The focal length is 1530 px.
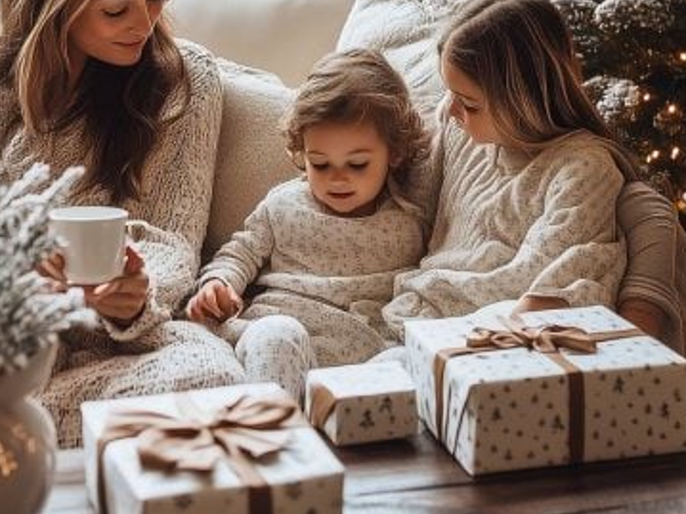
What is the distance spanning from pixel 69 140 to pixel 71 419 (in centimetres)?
51

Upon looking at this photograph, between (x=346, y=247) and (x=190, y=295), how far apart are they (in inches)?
9.9

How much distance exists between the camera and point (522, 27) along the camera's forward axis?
219cm

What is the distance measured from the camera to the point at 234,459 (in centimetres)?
141

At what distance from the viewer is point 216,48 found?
8.97ft

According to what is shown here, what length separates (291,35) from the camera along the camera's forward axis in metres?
2.75

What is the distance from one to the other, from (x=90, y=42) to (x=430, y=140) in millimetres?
540

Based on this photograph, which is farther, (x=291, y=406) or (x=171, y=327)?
(x=171, y=327)

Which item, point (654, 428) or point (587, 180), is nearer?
point (654, 428)

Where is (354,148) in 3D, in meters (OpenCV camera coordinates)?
(0.02, -0.16, 2.25)

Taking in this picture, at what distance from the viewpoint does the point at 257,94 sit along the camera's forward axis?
253 centimetres

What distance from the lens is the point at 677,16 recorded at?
2.69 meters

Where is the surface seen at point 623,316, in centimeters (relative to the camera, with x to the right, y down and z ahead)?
(39, 8, 210)

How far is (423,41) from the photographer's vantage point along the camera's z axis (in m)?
2.54

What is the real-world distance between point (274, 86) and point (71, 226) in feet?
3.46

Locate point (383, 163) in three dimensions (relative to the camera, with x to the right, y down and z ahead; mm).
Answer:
(60, -141, 2292)

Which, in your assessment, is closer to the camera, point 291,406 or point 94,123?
point 291,406

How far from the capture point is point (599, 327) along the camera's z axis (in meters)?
1.77

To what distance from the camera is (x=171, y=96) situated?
2400 mm

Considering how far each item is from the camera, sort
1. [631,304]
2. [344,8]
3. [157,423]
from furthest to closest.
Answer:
[344,8], [631,304], [157,423]

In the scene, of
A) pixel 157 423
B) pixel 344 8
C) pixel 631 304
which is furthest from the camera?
pixel 344 8

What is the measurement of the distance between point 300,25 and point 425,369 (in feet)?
3.85

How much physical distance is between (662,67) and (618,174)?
2.37 feet
